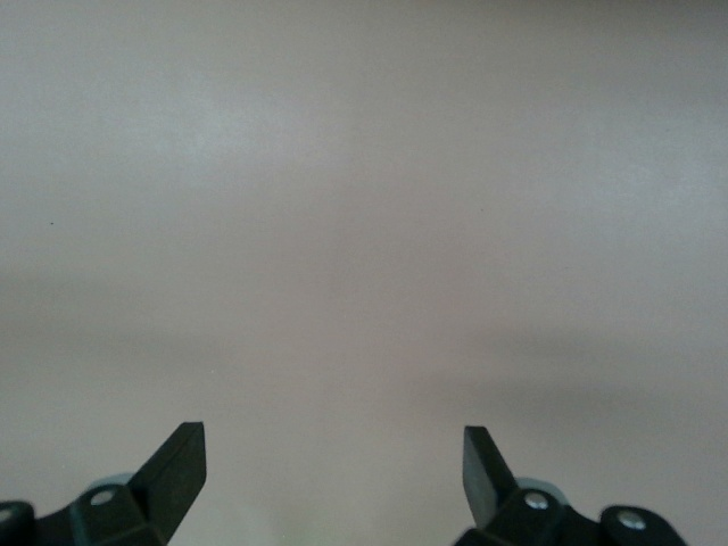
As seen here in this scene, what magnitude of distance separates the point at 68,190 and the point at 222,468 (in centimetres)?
42.9

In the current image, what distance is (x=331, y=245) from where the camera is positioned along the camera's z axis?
0.564 m

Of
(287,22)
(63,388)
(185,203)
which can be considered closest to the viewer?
(287,22)

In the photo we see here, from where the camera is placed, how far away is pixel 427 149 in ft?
1.773

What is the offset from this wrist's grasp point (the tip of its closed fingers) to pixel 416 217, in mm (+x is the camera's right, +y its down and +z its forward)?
(73, -131, 389)

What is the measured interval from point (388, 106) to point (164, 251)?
1.128ft

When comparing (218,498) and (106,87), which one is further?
(218,498)

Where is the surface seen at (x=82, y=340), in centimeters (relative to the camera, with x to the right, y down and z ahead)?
(-39.2, 9.1, 60.2)

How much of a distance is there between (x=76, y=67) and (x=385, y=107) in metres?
0.392

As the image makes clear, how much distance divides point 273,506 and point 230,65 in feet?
1.951

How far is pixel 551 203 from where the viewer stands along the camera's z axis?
0.541m

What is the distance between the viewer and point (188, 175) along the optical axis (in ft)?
1.841

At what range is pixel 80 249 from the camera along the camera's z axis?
58.3 cm

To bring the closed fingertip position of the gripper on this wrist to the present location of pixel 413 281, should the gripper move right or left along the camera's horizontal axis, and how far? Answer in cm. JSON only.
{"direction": "right", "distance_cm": 7.0}

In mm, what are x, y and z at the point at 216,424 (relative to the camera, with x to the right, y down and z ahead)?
(-209, 209, 609)

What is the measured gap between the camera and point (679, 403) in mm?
566

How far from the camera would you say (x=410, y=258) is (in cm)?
56.1

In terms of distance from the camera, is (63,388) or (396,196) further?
(63,388)

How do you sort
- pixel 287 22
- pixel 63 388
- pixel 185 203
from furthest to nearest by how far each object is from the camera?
1. pixel 63 388
2. pixel 185 203
3. pixel 287 22

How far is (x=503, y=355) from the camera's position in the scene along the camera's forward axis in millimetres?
571

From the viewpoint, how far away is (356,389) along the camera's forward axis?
0.590 metres

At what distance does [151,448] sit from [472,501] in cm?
61.6

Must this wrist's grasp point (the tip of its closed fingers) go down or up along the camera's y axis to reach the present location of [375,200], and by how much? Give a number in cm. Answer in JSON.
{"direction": "up", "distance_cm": 15.3}

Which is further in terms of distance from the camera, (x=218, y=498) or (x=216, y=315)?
(x=218, y=498)

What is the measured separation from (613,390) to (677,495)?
17.2 cm

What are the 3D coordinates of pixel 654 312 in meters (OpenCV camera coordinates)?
(0.364, 0.047, 0.552)

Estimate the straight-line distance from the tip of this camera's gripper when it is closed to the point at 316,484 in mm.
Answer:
509
